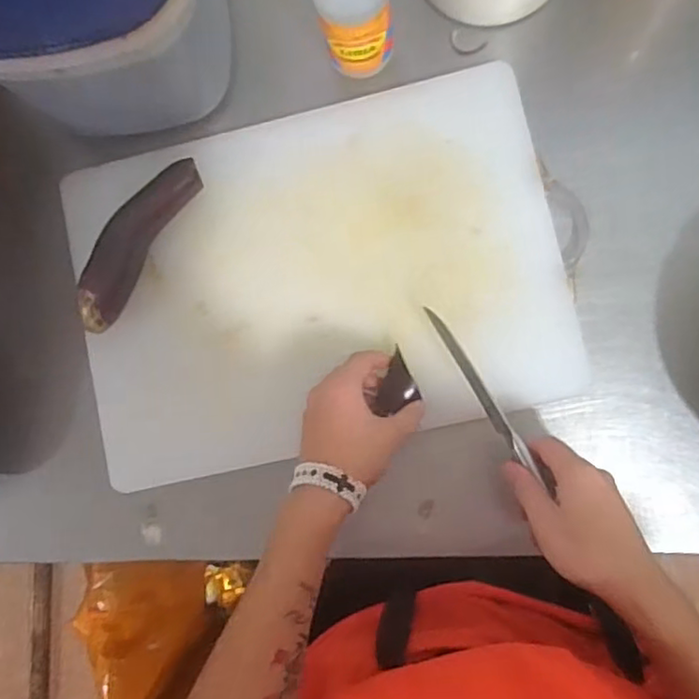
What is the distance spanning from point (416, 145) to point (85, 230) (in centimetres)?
32.5

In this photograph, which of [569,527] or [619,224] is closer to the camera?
[569,527]

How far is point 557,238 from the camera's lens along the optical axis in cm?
57.3

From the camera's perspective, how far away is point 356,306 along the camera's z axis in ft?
1.843

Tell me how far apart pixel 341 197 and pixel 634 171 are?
28.1cm

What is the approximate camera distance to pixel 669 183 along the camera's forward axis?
576 millimetres

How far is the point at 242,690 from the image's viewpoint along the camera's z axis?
36.4 cm

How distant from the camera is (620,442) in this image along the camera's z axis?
54.4cm

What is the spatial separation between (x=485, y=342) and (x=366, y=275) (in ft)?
0.403

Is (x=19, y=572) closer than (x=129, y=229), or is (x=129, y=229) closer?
(x=129, y=229)

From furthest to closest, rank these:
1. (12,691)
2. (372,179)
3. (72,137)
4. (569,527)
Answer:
1. (12,691)
2. (72,137)
3. (372,179)
4. (569,527)

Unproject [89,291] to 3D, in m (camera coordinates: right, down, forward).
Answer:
(-0.225, -0.050, 0.543)

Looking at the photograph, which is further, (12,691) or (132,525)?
(12,691)

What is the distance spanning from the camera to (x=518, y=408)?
56.1 cm

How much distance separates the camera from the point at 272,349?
1.861 ft

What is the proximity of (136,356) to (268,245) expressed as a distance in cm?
15.9

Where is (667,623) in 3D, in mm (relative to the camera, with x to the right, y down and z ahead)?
(198, 170, 389)

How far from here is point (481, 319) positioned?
56.4cm

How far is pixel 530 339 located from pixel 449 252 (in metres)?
0.107

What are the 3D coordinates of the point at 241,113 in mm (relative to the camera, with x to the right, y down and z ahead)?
(-113, -246, 654)

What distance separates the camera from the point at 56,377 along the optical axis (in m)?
0.626

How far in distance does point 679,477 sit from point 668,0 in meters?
0.445

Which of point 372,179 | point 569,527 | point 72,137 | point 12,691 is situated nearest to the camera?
point 569,527
